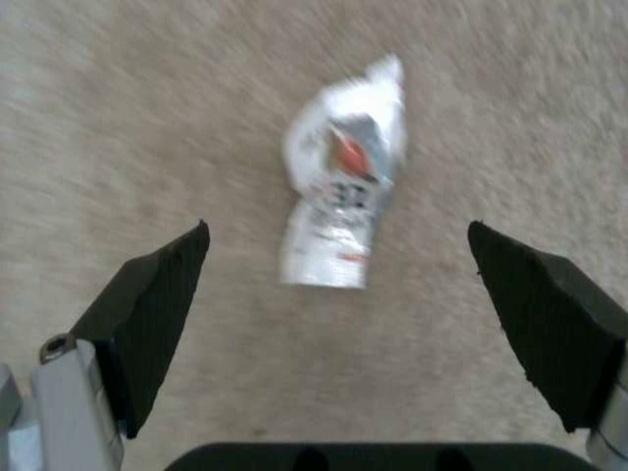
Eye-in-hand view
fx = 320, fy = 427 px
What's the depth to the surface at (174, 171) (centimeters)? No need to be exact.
20
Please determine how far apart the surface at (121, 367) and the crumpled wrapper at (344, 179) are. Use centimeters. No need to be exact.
13
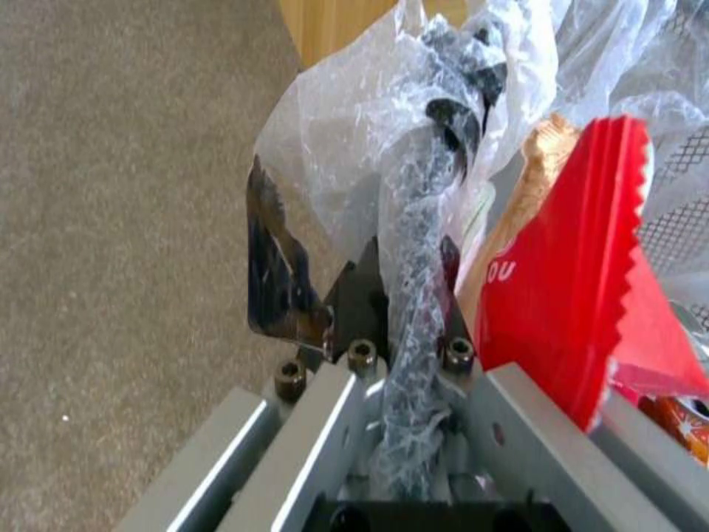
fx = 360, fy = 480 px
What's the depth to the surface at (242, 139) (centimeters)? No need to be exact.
48
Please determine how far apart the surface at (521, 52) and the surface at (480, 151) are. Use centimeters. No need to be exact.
3
